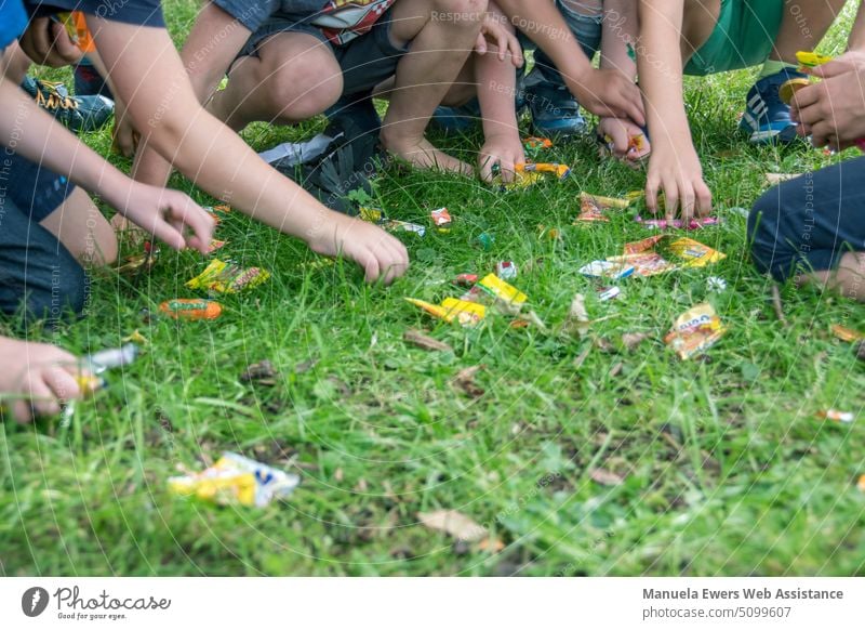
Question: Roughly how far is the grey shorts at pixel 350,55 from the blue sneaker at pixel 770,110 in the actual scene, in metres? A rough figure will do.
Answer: 0.7m

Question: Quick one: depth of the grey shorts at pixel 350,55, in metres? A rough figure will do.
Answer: 2.0m

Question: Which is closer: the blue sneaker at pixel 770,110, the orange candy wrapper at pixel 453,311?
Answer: the orange candy wrapper

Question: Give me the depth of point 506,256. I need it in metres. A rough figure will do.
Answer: 1.7m

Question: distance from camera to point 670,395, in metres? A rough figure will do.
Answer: 1.4m

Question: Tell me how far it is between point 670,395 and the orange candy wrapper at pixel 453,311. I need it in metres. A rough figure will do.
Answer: 0.3m

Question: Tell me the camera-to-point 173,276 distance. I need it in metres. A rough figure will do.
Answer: 1.7m

